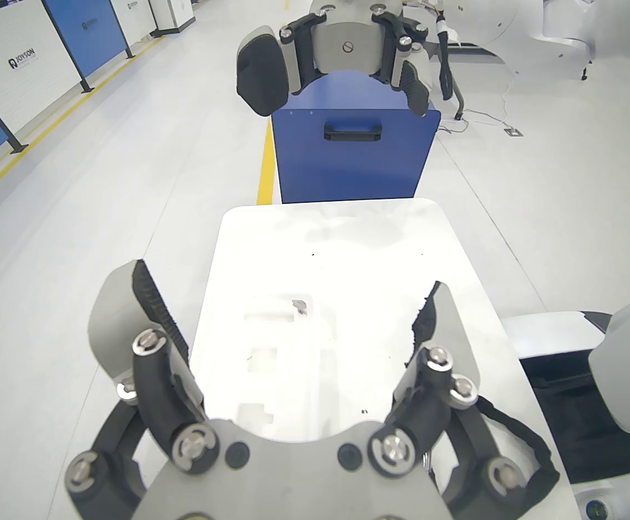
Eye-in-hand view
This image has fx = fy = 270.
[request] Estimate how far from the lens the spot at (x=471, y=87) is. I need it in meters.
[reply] 2.84 metres.
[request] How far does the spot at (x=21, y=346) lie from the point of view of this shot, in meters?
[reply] 1.06 metres.
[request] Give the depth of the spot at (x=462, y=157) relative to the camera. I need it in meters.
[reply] 2.03 metres.
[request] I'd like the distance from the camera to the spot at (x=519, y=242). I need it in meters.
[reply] 1.51 metres.
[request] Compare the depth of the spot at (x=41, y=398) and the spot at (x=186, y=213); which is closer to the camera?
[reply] The spot at (x=41, y=398).
